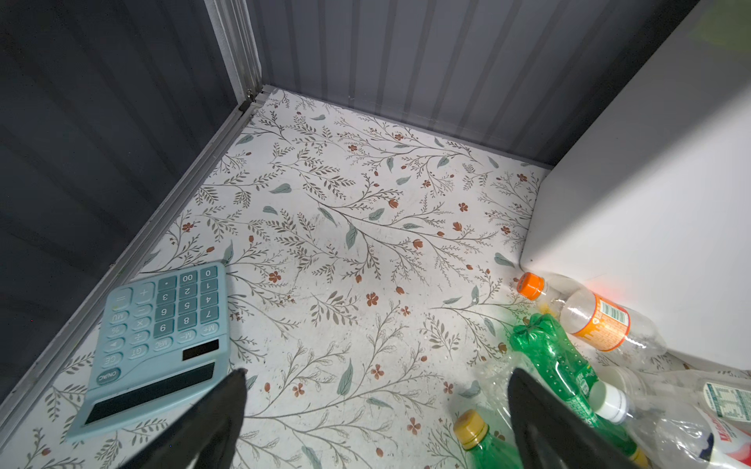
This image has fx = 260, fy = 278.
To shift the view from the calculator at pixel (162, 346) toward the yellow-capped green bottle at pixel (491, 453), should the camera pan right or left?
Right.
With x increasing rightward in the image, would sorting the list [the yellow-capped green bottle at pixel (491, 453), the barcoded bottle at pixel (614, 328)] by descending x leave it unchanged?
No.
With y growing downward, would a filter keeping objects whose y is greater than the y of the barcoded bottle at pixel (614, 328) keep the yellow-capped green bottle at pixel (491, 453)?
Yes.
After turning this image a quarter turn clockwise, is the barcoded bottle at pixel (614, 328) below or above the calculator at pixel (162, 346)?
Below.
